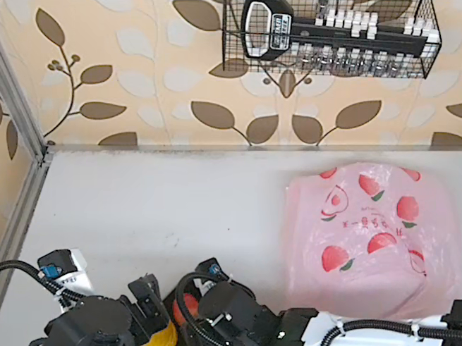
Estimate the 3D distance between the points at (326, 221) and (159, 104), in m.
0.471
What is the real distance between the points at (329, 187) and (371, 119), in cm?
29.9
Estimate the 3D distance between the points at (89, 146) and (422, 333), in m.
0.965
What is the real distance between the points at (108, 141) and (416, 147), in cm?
74.6
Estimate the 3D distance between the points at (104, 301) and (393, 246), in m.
0.622
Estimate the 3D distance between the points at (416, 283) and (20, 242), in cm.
80.2
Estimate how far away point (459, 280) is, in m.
0.892
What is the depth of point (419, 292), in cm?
97.5
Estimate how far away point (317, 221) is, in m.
0.971
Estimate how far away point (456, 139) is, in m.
1.245
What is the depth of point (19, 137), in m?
1.210
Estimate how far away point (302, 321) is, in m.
0.650
